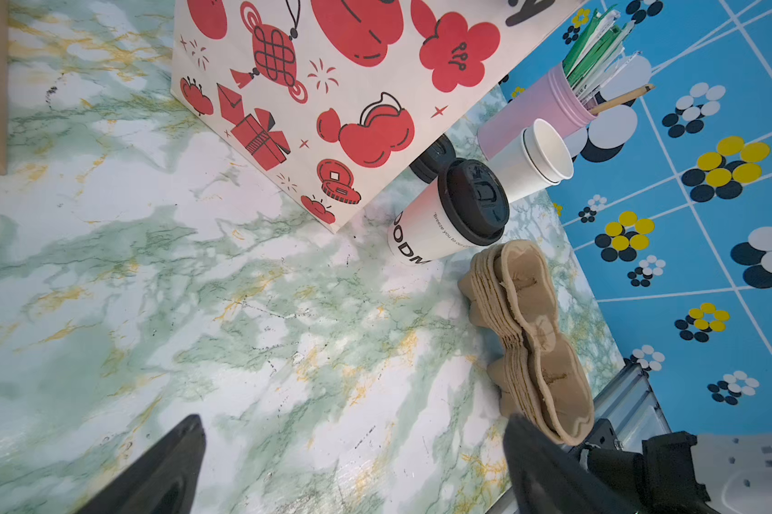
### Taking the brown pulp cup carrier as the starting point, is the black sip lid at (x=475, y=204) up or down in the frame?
up

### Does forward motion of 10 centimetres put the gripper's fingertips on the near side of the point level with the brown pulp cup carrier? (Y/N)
Y

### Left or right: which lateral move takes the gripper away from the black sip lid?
left

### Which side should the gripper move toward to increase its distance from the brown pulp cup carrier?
left

